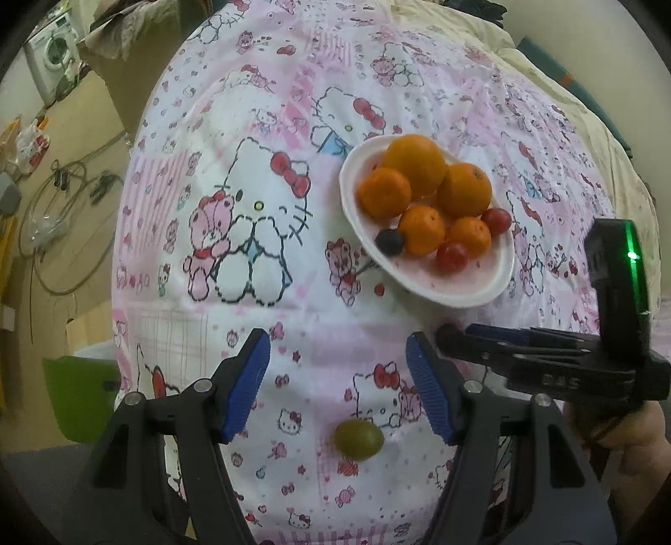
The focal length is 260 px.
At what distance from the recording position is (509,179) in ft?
0.93

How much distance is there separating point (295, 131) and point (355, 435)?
0.26 meters

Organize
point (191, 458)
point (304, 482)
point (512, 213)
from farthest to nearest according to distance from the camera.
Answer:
point (512, 213) → point (304, 482) → point (191, 458)

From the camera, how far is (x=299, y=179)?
0.685ft

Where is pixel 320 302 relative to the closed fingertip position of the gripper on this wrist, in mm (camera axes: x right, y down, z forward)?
(-12, -11, 52)

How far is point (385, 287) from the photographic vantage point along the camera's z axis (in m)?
0.21

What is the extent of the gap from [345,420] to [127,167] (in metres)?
0.30

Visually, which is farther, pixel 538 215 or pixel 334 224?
pixel 538 215

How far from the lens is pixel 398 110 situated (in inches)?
11.31

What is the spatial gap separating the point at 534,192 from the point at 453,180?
21.4cm

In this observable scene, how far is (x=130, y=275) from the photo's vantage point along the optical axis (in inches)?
7.28

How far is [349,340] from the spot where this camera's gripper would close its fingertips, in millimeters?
55

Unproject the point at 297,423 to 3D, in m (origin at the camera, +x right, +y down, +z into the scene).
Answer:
(-0.026, 0.101, 0.146)

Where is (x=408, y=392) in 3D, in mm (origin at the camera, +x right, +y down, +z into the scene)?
(56, 96, 181)

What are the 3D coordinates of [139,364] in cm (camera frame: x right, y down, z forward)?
(-16.8, 8.1, 16.0)

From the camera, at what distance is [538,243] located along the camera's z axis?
260mm

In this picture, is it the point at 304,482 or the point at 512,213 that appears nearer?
the point at 304,482

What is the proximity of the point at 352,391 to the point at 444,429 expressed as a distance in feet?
0.37

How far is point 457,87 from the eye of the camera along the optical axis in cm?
36.8

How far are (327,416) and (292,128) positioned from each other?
249 mm

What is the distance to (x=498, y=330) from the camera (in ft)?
0.61

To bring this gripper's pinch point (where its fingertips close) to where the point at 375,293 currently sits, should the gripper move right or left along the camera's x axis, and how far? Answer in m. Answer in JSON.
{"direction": "right", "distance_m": 0.031}

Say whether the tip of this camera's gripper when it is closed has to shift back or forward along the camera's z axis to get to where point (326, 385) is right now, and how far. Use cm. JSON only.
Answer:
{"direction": "forward", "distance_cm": 3.2}

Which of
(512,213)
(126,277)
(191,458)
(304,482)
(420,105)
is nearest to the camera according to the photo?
(191,458)

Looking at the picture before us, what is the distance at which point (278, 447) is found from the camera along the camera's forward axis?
0.444ft

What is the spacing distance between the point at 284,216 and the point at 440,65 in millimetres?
486

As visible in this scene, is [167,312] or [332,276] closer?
[167,312]
